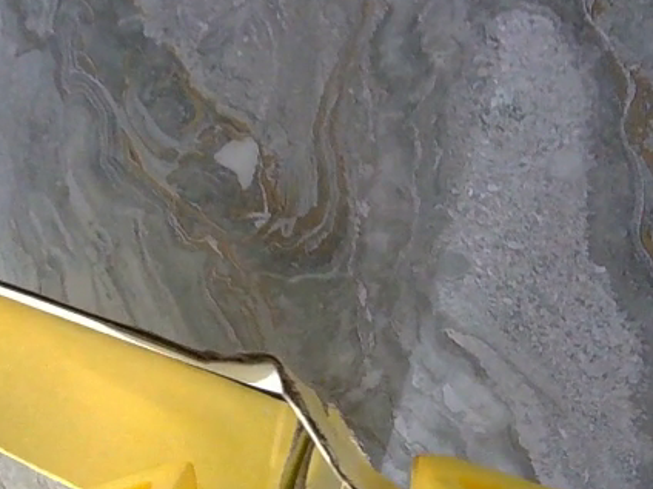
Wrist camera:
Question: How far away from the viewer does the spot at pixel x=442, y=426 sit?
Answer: The range from the camera to the spot at pixel x=442, y=426 is 0.218 metres.

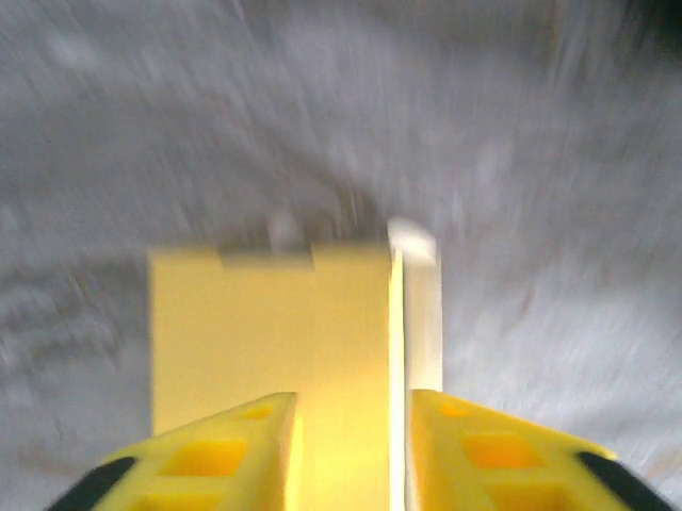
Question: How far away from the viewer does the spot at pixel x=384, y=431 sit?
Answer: The range from the camera to the spot at pixel x=384, y=431 is 0.218 metres.

